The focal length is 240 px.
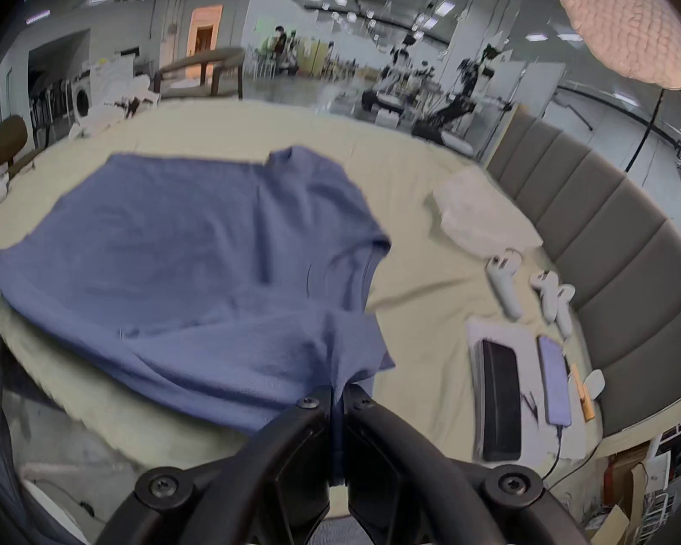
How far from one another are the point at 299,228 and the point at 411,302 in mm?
189

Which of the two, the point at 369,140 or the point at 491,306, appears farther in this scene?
the point at 369,140

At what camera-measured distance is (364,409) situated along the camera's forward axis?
78 millimetres

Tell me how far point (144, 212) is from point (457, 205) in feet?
1.845

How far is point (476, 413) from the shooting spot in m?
0.217

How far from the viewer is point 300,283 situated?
28.3 centimetres

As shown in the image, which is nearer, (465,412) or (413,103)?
(465,412)

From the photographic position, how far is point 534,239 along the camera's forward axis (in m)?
0.443

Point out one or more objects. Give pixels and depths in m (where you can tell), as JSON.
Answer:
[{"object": "phone", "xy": [553, 378]}, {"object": "grey headboard", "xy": [624, 242]}, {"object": "shirt", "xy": [200, 256], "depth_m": 0.274}]

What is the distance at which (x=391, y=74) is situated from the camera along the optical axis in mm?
2941

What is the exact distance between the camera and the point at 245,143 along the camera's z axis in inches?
20.51

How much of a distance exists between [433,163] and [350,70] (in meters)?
6.706

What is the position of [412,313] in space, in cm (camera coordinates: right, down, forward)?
(9.1, 5.2, 29.4)

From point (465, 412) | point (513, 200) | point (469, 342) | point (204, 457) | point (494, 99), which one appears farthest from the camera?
point (494, 99)

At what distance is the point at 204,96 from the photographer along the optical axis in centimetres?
105.9

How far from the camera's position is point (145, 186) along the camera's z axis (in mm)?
339

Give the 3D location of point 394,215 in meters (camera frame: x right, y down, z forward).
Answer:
(0.101, -0.107, 0.437)

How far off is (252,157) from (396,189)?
32.7 centimetres
